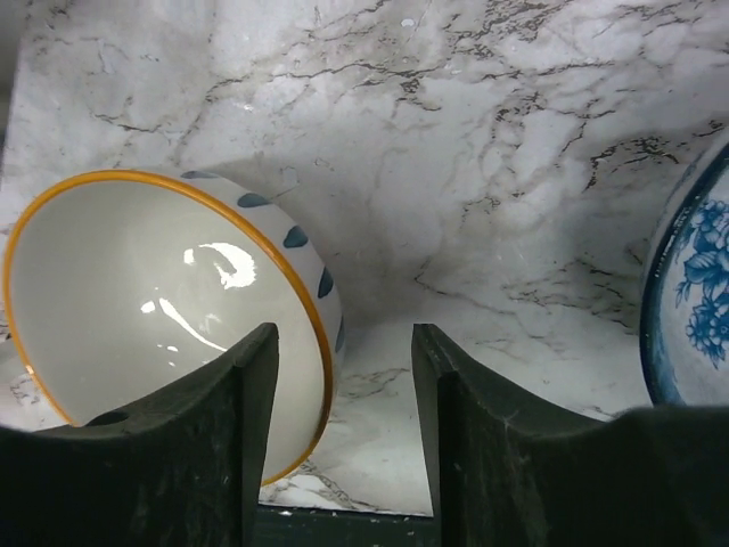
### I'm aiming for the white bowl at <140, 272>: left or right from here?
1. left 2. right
1

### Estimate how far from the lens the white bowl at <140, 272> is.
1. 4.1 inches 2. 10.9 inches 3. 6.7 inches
3

